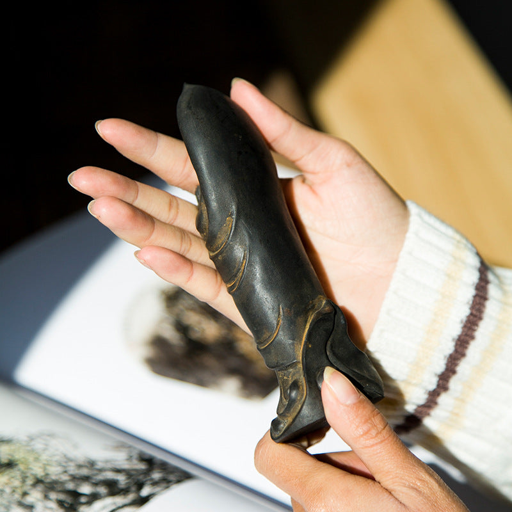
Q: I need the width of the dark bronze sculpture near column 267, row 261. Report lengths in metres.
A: 0.039 metres.
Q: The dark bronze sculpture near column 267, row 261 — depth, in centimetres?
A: 36.1 centimetres.
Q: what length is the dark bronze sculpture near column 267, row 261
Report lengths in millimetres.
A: 165 millimetres.
